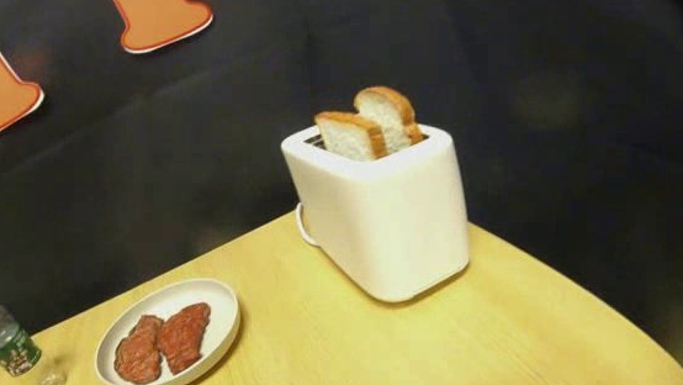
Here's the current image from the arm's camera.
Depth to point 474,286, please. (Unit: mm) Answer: The depth is 393 mm.
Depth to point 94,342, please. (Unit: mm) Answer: The depth is 478 mm.
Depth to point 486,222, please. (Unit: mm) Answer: The depth is 960 mm.
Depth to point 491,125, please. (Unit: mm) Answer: The depth is 907 mm.
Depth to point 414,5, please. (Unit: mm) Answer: The depth is 779 mm.
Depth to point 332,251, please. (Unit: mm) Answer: The depth is 490 mm.
